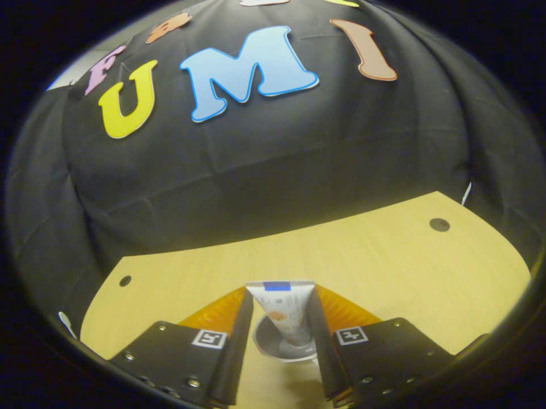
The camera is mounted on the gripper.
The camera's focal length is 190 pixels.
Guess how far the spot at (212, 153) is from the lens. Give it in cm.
44.2 centimeters
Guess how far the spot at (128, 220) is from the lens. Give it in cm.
54.7 centimeters
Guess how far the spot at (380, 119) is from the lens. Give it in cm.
39.3 centimeters
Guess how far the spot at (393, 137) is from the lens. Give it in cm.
41.6 centimeters
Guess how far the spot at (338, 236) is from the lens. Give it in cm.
39.7 centimeters
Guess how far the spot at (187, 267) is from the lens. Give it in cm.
38.8 centimeters
